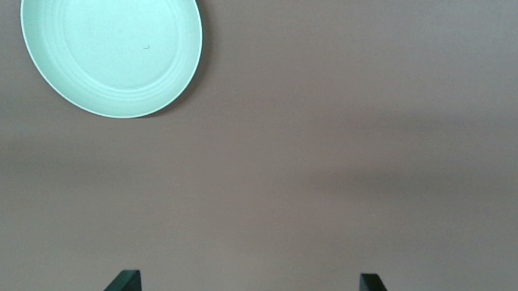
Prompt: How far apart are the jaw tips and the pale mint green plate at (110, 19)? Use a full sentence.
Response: The pale mint green plate at (110, 19) sits 444 mm from the gripper's fingertips.

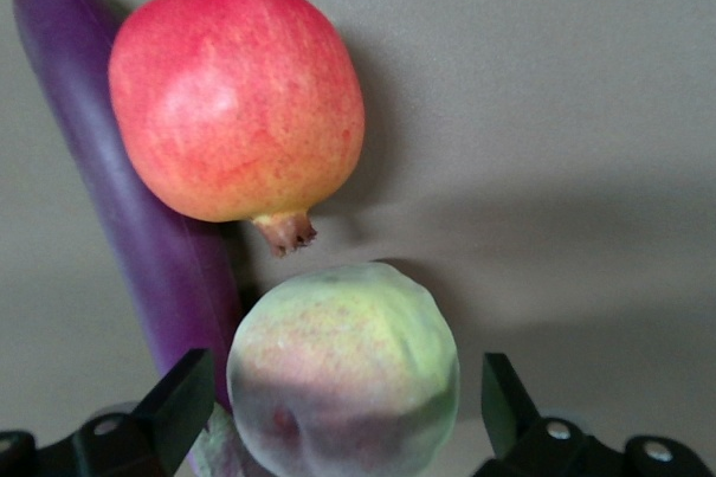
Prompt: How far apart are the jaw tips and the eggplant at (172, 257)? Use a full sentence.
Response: The eggplant at (172, 257) sits 75 mm from the gripper's fingertips.

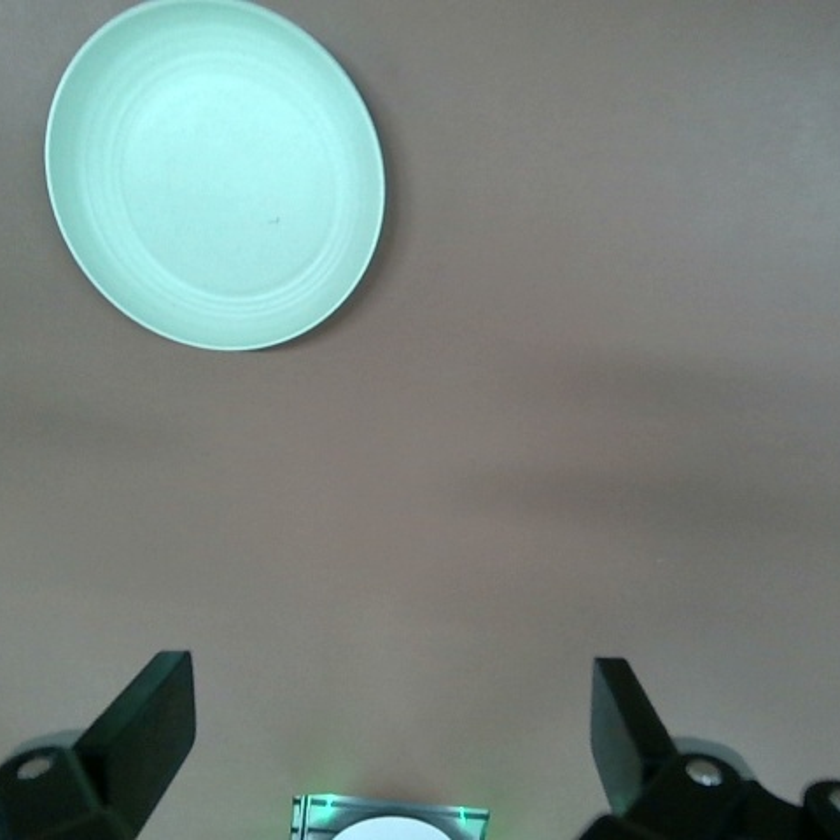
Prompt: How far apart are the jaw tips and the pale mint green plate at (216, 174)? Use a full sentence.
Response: The pale mint green plate at (216, 174) sits 415 mm from the gripper's fingertips.

